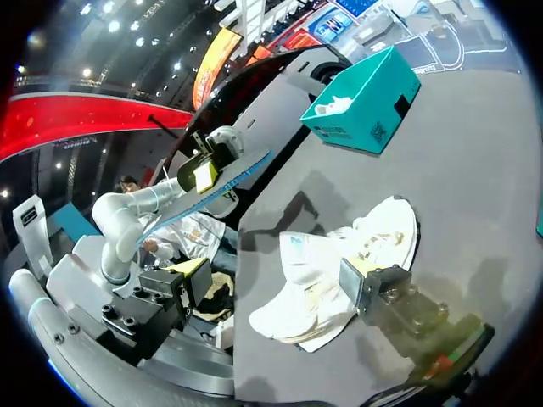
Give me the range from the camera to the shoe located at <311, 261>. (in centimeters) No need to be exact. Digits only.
19
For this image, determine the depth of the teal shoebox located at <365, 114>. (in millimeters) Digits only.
336
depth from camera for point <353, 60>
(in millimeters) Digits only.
3955
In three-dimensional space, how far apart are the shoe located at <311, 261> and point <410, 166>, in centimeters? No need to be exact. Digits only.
27
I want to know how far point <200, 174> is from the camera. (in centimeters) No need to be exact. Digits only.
21
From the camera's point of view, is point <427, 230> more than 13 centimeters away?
Yes
